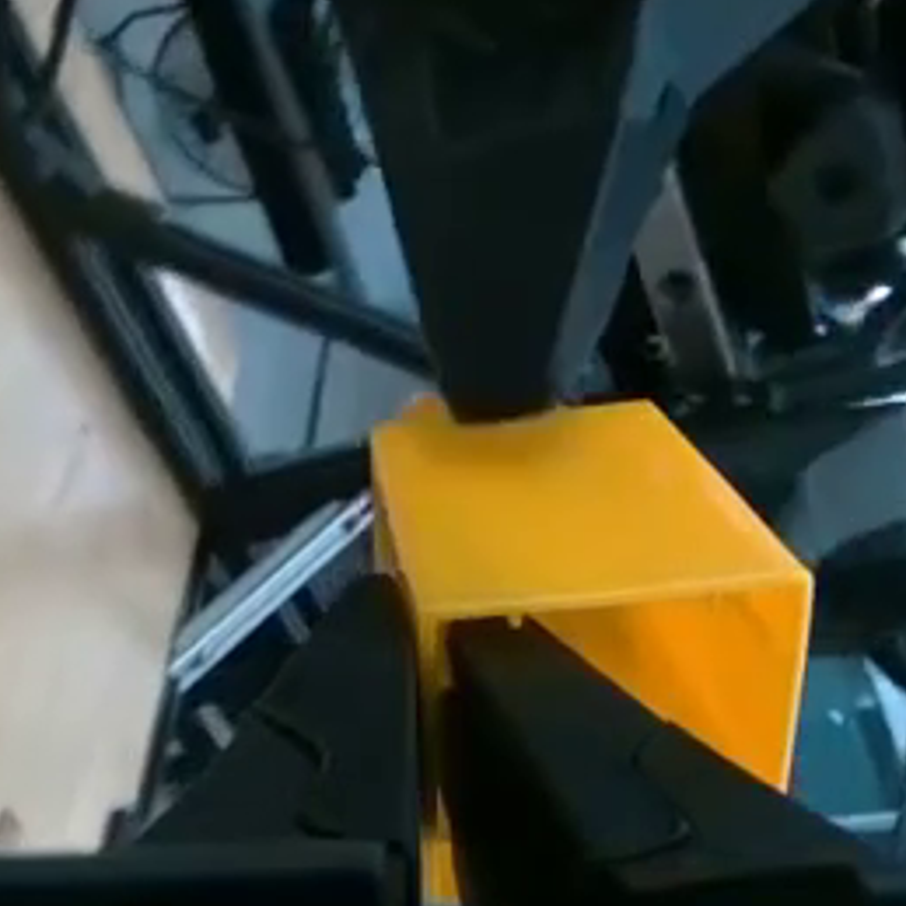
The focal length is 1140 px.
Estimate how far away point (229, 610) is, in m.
0.63
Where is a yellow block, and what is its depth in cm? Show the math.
Pixel: (564, 522)
Edges: (377, 508), (807, 620)
Apparent size = sqrt((807 - 377)**2 + (620 - 508)**2) = 444 px
True size ~ 3.8 cm
Depth = focal length * true size / apparent size = 1140 * 3.8 / 444 = 9.8 cm
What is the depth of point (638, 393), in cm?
20.3
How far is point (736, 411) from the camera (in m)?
0.19
